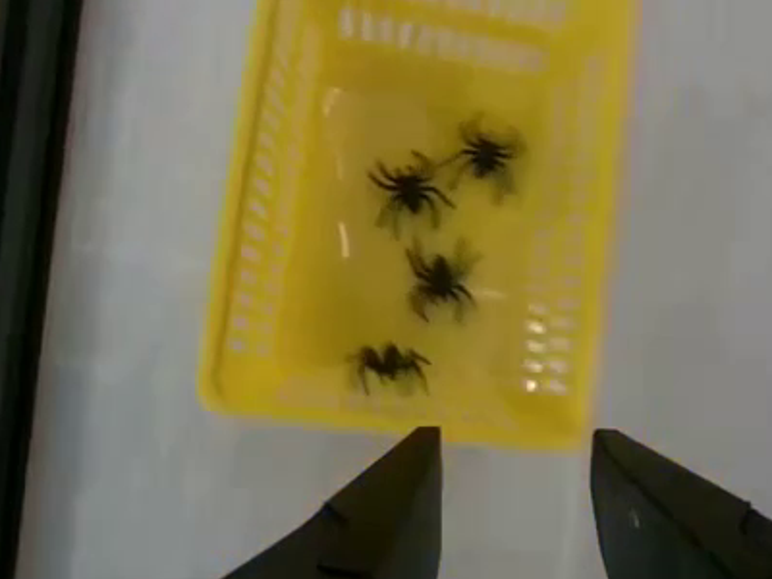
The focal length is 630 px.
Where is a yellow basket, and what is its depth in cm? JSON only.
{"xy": [377, 68], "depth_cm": 23.5}
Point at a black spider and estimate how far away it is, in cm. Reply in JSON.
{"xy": [442, 275], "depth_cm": 23.6}
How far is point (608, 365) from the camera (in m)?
0.25
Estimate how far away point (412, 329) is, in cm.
23.3
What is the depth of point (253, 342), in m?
0.20
